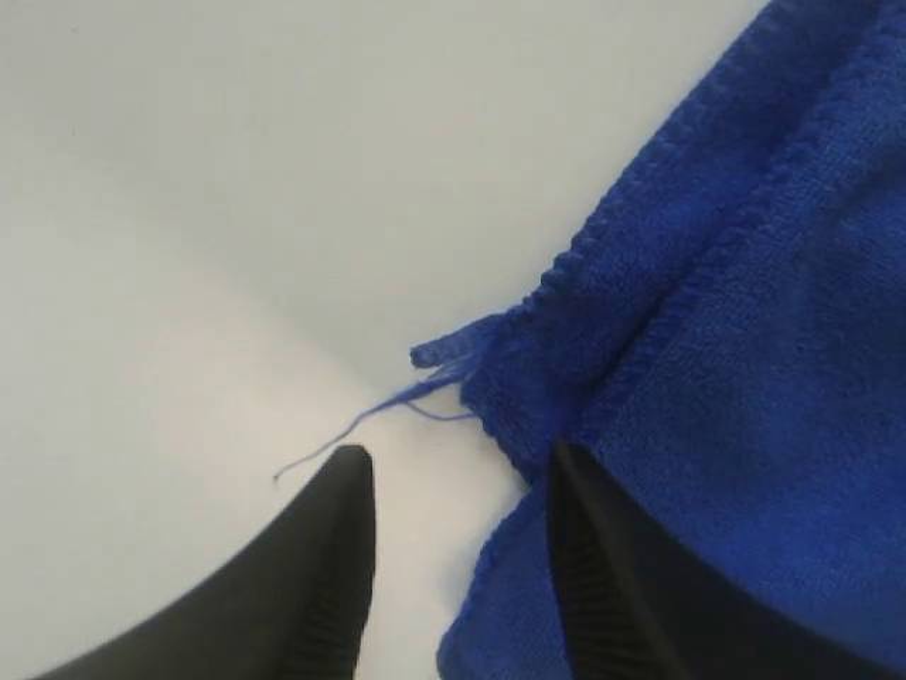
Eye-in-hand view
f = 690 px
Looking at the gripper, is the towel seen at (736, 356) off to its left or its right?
right
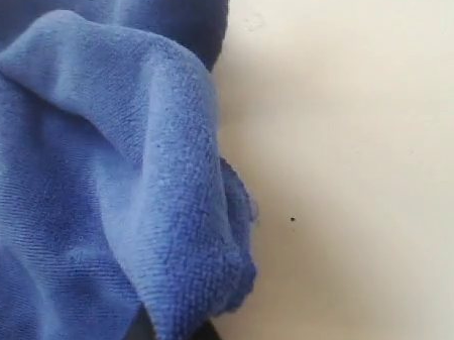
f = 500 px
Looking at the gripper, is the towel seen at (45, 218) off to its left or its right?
left
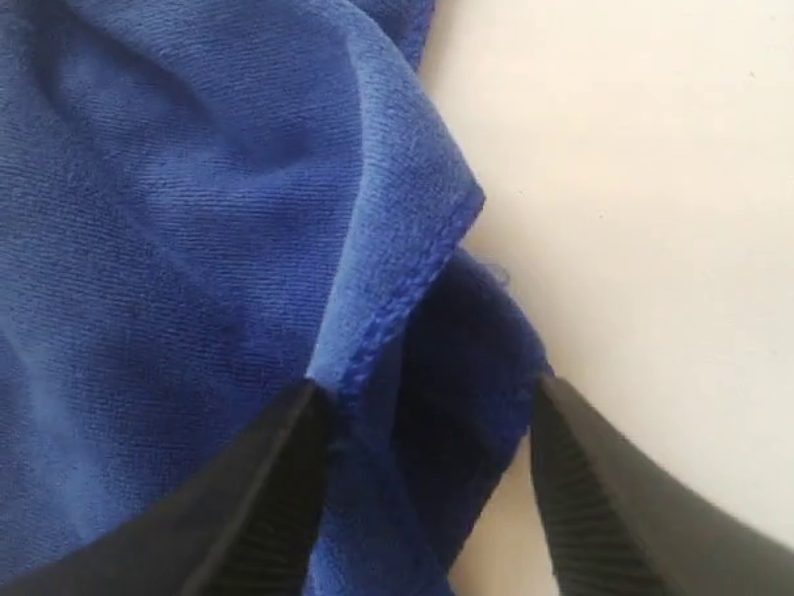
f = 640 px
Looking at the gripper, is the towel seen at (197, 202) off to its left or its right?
left
